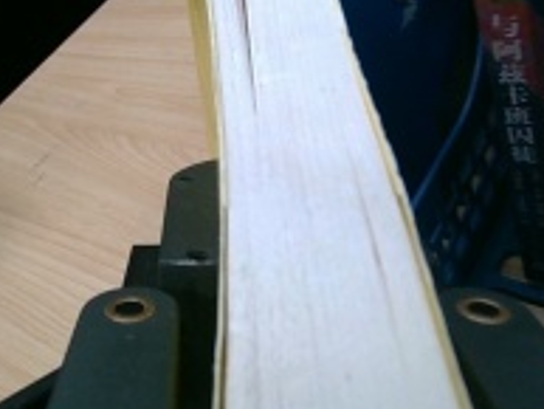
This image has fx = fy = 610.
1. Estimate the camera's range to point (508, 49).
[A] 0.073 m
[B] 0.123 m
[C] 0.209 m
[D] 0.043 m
[C]
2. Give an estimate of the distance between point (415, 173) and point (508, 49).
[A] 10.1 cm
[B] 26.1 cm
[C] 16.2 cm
[A]
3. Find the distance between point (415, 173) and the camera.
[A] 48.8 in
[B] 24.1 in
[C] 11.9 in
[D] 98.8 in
[C]
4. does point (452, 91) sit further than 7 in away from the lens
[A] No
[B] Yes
[B]
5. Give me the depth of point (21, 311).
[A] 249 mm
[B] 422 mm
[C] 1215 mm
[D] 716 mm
[B]
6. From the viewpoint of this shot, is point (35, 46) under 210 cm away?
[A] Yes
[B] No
[A]
